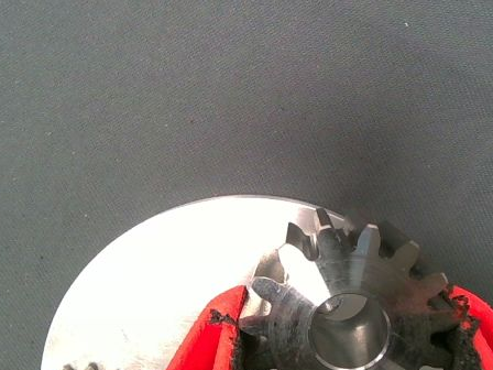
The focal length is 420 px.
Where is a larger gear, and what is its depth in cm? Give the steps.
Position in the image: (347, 330)
Opposite edges: (270, 305), (446, 350)
Size in the image = √((446 − 270)² + (350 − 305)²) = 182 px
Actual size ≈ 3.5 cm
Distance = focal length × actual size ÷ size in the image = 420 × 3.5 ÷ 182 = 8.1 cm
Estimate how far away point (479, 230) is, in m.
0.140
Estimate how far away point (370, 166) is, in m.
0.136
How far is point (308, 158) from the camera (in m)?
0.134
